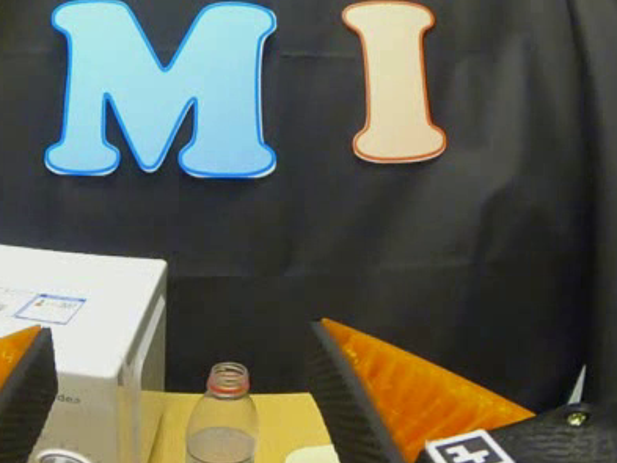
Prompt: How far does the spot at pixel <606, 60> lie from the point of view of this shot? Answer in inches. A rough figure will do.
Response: 26

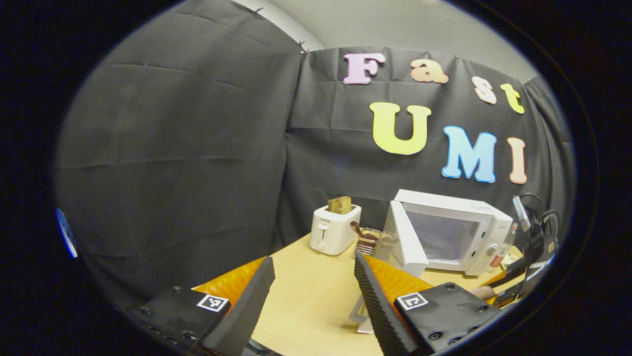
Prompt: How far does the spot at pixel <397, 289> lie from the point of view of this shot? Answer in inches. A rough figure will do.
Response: 3

